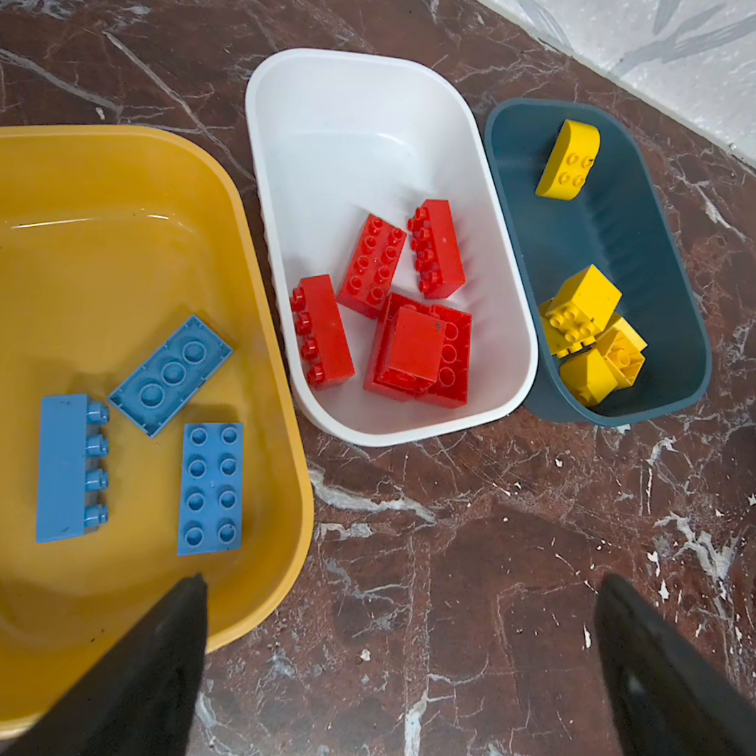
Prompt: hey, in this photo is the yellow tub at column 35, row 248 on the left or right side of the blue brick at column 163, row 384?
Response: Left

Prompt: Right or left? Which way must the long blue lego at column 73, row 414 be moved for it to appear horizontally centred in the photo?
Response: Right

Prompt: Would you say the blue brick at column 163, row 384 is narrower than 5 centimetres?
Response: Yes

Prompt: Considering only the image's vertical axis, to reach the yellow tub at column 35, row 248, which way does the blue brick at column 163, row 384 need to move?
Response: Up

Prompt: On the screen, which way vertically is the long blue lego at column 73, row 414 from the yellow tub at column 35, row 248? Up or down?
Response: Down

